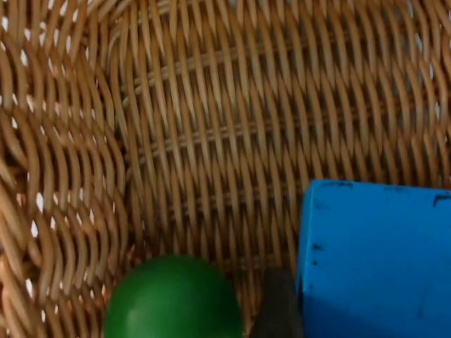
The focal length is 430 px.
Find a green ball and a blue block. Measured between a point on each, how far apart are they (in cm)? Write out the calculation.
Green ball: pixel (174, 296), depth ≈ 12.0 cm
Blue block: pixel (373, 279), depth ≈ 10.5 cm
Gap in the image plane ≈ 5.1 cm
Depth gap = 12.0 − 10.5 = 1.5 cm
Distance = √(gap in the image plane² + depth gap²) = √(5.1² + 1.5²) = 5.3 cm
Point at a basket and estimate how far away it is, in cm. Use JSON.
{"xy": [168, 127], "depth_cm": 16.6}
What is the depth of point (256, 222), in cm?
16.7
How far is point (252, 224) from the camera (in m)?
0.165
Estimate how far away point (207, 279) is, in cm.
12.7
